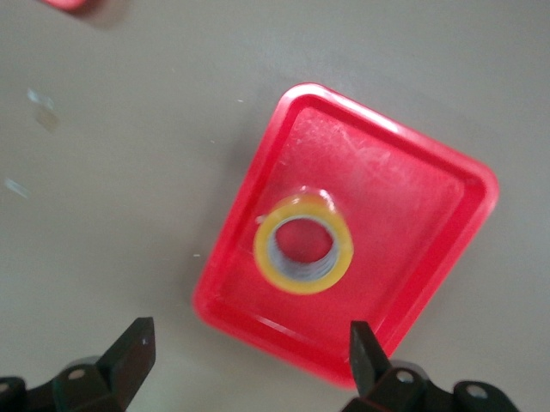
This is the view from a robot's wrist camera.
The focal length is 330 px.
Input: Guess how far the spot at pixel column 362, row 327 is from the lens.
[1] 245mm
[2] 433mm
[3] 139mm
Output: 3
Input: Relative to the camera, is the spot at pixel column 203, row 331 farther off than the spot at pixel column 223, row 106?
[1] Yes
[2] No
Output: 1
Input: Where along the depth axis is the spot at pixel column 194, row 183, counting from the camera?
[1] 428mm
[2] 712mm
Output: 1
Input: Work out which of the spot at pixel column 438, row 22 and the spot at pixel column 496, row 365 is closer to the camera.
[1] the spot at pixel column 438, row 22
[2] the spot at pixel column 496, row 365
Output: 1
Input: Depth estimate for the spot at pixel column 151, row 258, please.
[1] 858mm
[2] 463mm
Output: 2
